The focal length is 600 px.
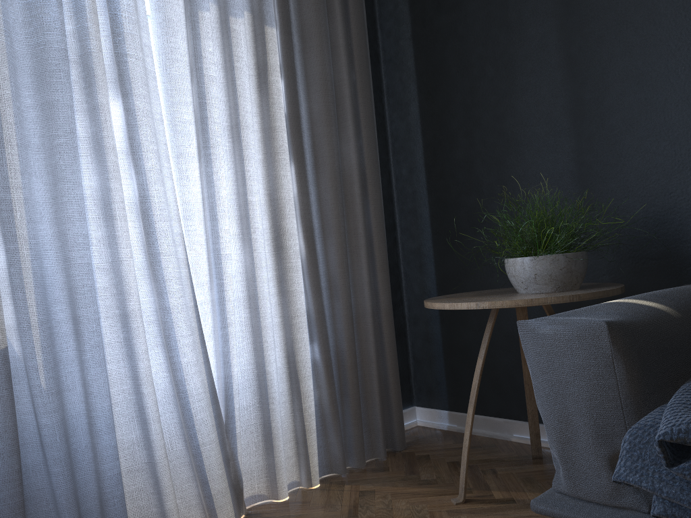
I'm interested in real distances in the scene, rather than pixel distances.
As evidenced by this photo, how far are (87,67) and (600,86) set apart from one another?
160 centimetres

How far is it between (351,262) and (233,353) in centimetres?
62

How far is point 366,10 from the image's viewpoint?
106 inches

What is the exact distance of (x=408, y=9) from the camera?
8.48ft

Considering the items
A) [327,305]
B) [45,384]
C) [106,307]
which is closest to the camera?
[45,384]

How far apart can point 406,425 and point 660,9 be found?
1.84m

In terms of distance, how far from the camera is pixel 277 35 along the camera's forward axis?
6.90 ft

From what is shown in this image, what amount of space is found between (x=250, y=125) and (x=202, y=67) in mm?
233

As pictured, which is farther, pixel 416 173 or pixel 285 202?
pixel 416 173

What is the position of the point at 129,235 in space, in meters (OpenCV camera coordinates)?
(-0.59, -0.09, 1.63)

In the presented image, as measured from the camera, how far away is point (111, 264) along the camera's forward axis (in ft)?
5.31

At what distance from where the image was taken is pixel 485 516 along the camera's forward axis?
1687 millimetres

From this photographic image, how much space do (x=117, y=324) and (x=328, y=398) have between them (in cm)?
80

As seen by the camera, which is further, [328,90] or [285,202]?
[328,90]

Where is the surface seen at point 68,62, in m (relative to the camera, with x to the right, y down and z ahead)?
(-0.73, -0.54, 1.57)

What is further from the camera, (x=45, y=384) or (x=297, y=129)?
(x=297, y=129)

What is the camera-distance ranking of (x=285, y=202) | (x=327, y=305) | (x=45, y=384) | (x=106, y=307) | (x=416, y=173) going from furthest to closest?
1. (x=416, y=173)
2. (x=327, y=305)
3. (x=285, y=202)
4. (x=106, y=307)
5. (x=45, y=384)

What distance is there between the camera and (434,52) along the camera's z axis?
2.50 meters

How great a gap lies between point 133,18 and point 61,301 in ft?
2.70

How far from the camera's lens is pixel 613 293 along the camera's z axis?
1633 mm

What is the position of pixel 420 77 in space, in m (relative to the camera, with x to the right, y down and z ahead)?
(0.32, -0.82, 2.57)

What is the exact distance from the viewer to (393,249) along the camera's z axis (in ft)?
8.85

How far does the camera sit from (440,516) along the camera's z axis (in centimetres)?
172
